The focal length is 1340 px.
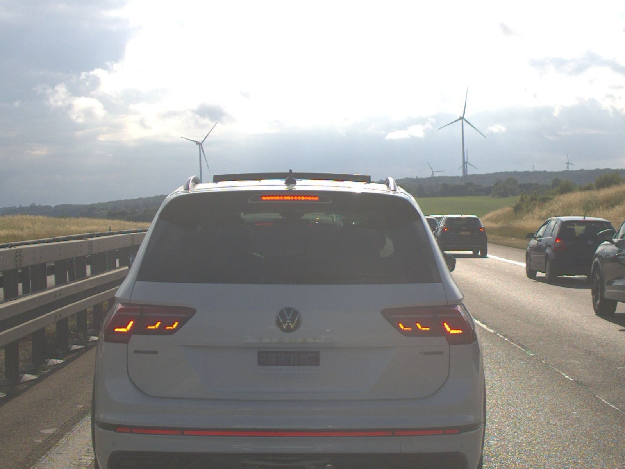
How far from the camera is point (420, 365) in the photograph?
562 centimetres

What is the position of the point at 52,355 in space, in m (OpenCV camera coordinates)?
(-2.68, 1.23, 13.80)

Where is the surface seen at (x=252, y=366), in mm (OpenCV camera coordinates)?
(-249, 545, 5574)

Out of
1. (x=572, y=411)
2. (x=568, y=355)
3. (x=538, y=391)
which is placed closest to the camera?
(x=572, y=411)

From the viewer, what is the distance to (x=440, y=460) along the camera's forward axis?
5.57 meters

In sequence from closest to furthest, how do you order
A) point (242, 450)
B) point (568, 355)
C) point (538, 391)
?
point (242, 450) < point (538, 391) < point (568, 355)

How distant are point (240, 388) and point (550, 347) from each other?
32.1ft

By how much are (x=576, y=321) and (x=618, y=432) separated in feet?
30.5

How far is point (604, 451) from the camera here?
27.6ft

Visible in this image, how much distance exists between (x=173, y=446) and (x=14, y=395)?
21.9ft

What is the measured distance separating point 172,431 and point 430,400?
1.08 meters

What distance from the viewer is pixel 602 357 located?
13.8 metres

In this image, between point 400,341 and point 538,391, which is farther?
point 538,391

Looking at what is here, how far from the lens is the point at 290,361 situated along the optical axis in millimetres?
5786

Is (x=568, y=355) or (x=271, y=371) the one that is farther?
(x=568, y=355)

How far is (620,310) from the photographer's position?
748 inches

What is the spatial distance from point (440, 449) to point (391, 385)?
33cm

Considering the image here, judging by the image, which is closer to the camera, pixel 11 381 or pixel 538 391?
pixel 538 391

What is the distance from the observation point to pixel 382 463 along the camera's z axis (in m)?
5.53

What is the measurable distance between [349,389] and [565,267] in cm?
2342

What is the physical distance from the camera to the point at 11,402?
11.1 meters

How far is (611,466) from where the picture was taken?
798 centimetres

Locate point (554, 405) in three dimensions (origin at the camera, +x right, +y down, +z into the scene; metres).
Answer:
(1.88, 1.32, 10.42)
